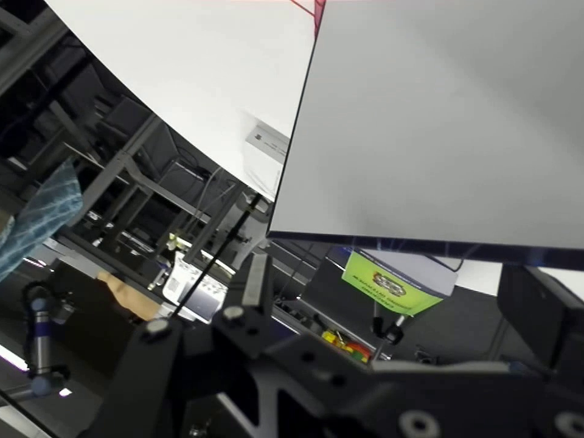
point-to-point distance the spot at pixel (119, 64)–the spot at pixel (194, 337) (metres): 0.87
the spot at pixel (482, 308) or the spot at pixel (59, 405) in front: spot at pixel (482, 308)
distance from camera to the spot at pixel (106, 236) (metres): 3.82
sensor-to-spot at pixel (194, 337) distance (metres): 0.11
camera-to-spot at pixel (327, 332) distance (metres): 2.46
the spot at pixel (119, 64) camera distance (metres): 0.85
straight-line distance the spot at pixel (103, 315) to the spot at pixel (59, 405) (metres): 0.97
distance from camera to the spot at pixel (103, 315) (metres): 4.34
